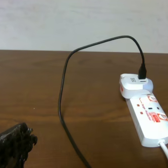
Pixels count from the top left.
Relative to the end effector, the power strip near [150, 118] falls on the right.
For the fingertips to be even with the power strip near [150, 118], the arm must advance 166 mm.
